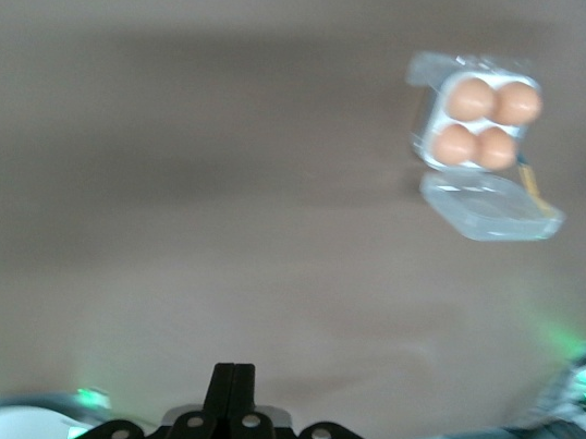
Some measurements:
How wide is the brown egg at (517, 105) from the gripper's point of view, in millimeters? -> approximately 44 millimeters
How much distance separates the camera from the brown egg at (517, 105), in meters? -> approximately 0.397 meters
